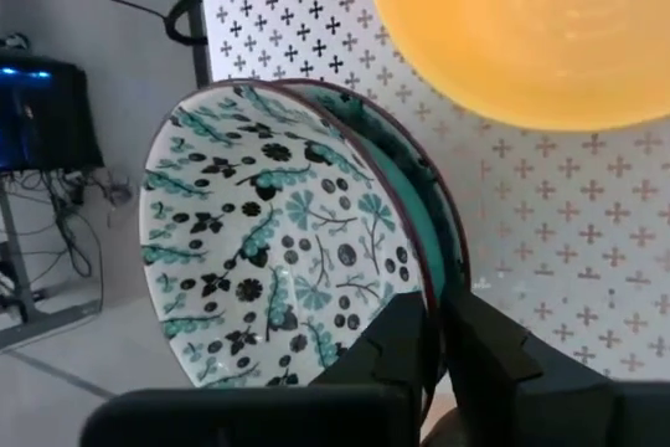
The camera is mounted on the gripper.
1. Given the gripper's current pointing direction, how far ahead of the fingertips is the yellow bowl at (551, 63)? Use inches. Tell me briefly.
Roughly 2 in.
2. In which lateral direction, left or right, does the yellow bowl sit relative to the gripper? Tell me briefly.
Easy: right.
